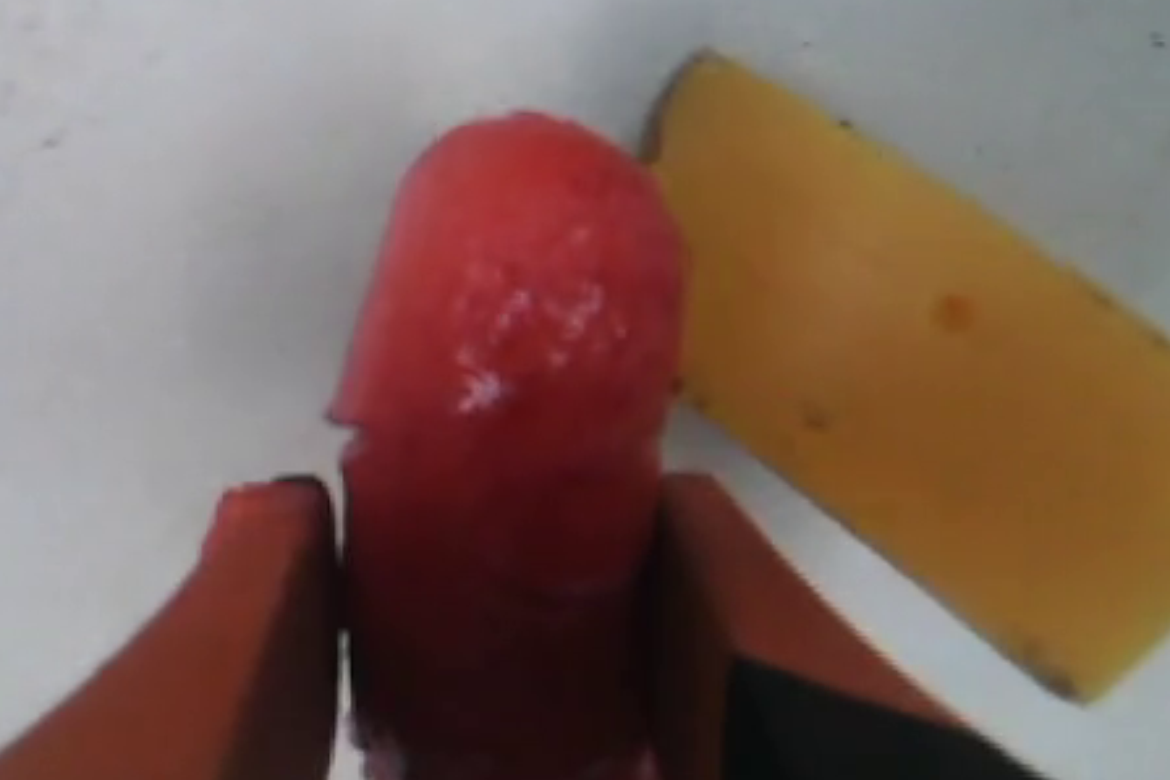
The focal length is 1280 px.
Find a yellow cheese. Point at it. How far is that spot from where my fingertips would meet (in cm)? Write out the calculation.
Where the fingertips would meet: pixel (494, 577), depth ≈ 12.0 cm
Yellow cheese: pixel (1022, 443), depth ≈ 11.8 cm
Forward = object depth - fingertip depth = 11.8 - 12.0 = -0.2 cm
Right of the fingertips ≈ 4.8 cm
Down from the fingertips ≈ -1.3 cm
Total distance = √(forward² + right² + down²) = √((-0.2)² + 4.8² + (-1.3)²) = 5.0 cm
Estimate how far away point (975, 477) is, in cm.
12.0
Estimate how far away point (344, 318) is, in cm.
14.0
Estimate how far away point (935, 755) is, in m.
0.074
